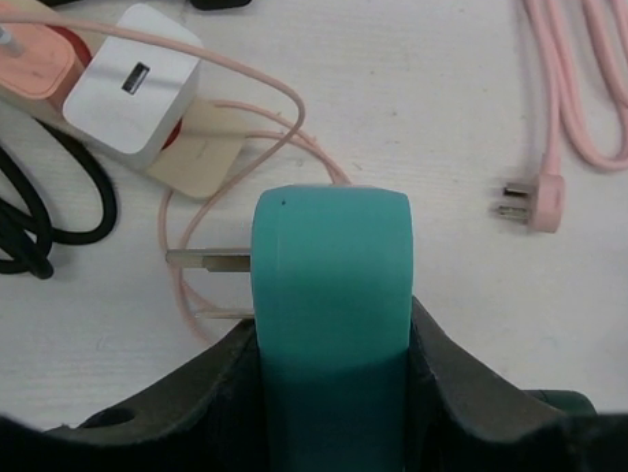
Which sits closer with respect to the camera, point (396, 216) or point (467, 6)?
point (396, 216)

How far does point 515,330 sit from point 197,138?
0.223m

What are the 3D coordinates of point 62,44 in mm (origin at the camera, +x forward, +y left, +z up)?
(210, 95, 73)

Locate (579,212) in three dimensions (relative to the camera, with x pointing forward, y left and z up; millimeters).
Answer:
(340, -178, 15)

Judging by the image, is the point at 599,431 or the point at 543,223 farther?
the point at 543,223

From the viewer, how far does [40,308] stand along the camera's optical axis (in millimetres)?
283

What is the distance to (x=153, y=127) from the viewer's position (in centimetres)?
20.5

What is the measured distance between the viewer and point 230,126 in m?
0.269

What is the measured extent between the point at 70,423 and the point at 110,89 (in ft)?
0.576

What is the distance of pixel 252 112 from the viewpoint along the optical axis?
0.303 metres

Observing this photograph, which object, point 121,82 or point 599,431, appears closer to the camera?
point 599,431

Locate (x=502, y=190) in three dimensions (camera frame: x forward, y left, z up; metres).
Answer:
(0.330, -0.121, 0.029)

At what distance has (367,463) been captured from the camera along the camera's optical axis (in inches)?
4.75

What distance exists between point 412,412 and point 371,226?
3.9 cm

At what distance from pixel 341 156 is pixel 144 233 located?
116mm

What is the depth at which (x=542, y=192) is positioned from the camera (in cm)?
30.2

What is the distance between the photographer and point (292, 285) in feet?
0.354

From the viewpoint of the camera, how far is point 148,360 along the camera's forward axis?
0.291 meters

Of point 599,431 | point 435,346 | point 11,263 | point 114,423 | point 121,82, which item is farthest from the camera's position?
point 11,263

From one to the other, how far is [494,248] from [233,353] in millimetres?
259

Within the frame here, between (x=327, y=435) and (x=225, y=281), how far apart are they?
188 millimetres

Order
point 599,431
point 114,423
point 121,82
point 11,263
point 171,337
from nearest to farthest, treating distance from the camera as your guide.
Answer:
point 599,431, point 114,423, point 121,82, point 11,263, point 171,337

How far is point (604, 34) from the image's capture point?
0.338 metres
